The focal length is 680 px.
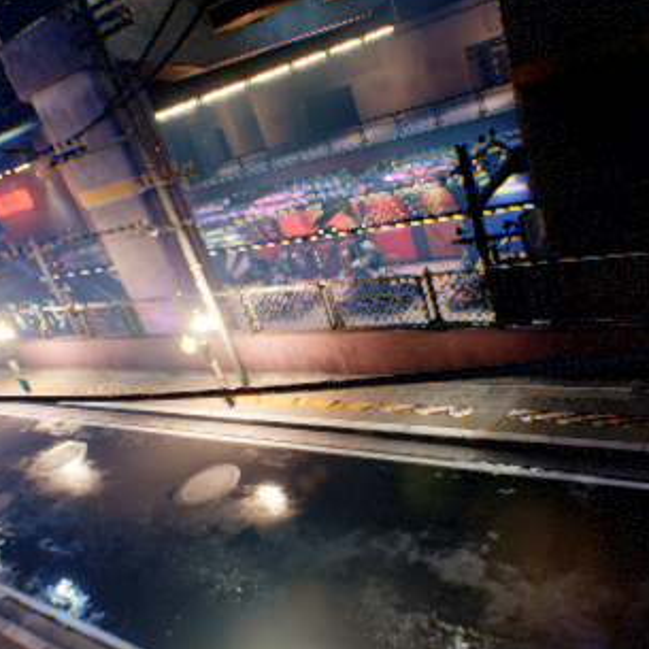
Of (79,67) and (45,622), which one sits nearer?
(45,622)

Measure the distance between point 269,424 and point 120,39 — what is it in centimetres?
1069

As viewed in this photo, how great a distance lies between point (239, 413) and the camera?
15498 millimetres

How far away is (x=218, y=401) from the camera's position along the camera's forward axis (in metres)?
16.6

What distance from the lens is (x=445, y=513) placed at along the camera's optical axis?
1015 cm

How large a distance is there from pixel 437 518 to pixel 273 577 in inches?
106

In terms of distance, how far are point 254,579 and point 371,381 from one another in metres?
8.59

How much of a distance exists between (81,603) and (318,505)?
433 cm

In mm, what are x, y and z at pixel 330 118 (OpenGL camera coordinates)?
(649, 19140, -68487)

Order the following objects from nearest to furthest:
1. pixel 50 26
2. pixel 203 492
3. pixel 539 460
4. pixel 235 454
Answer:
1. pixel 539 460
2. pixel 203 492
3. pixel 235 454
4. pixel 50 26

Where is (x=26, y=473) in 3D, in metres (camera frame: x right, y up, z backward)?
(-7.54, -3.85, -16.90)

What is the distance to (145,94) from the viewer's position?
1947 centimetres

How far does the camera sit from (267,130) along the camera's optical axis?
71.1 m

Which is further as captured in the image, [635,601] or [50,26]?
[50,26]

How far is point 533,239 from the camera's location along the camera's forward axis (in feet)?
82.5

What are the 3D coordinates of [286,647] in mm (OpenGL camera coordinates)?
(-509, -4357, -8615)

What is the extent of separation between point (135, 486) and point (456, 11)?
2005 inches

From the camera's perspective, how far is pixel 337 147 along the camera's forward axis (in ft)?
174

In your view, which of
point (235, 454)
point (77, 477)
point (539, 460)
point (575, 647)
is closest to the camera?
point (575, 647)

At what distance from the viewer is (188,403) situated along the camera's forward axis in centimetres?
1710

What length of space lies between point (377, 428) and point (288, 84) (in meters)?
59.9

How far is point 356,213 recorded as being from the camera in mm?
42501

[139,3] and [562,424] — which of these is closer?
[562,424]
